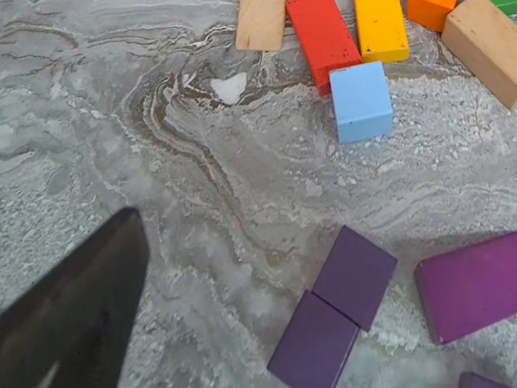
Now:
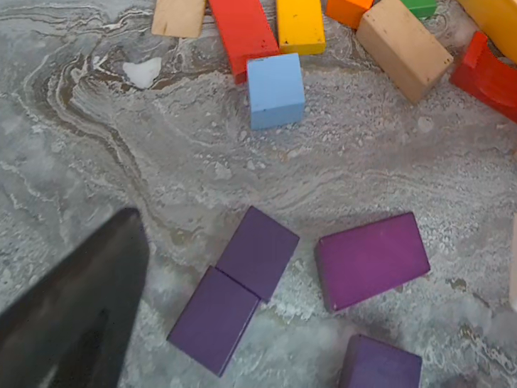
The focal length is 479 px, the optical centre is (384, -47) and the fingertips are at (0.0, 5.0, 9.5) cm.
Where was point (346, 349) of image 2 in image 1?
[457, 385]
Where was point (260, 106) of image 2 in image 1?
[346, 119]
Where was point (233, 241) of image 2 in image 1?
[328, 263]
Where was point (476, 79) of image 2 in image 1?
out of view
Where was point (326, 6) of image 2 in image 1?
[407, 9]
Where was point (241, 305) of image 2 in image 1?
[340, 332]
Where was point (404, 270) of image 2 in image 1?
[516, 297]
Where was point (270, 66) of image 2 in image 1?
[353, 76]
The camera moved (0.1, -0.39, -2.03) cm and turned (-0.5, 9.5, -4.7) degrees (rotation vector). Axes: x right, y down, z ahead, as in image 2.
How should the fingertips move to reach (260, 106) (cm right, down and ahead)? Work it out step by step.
Match in image 1: (346, 119)
Lens distortion: small, but non-square pixels can throw off triangulation
Depth by eye ~ 26.4 cm
Right of the camera ~ -6.8 cm
Down from the camera ~ 7.9 cm
From the fingertips = (right, down, depth) - fingertips = (-6.8, 7.9, 26.4) - (0.0, 5.0, 9.5) = (-6.8, 2.9, 16.9) cm
Between the fingers? no
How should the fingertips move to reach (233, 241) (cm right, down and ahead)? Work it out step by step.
Match in image 1: (328, 263)
Lens distortion: small
Without the rotation = (328, 263) rotated by (0.5, -9.5, 4.7) degrees = (219, 260)
Disparity in y = 260 - 241 = 19 px
Pixels from centre = 260 - (-47) = 307 px
Depth = (focal length * move down - pixels from centre * move ahead) / disparity = (479 * (-0.39) - 307 * (-2.03)) / 19 = (-186.81 - (-623.21)) / 19 = 436.4 / 19 = 23.0 cm
Right of the camera ~ -7.2 cm
Down from the camera ~ 13.0 cm
From the fingertips = (right, down, depth) - fingertips = (-7.2, 13.0, 23.0) - (0.0, 5.0, 9.5) = (-7.2, 8.0, 13.5) cm
Between the fingers? no
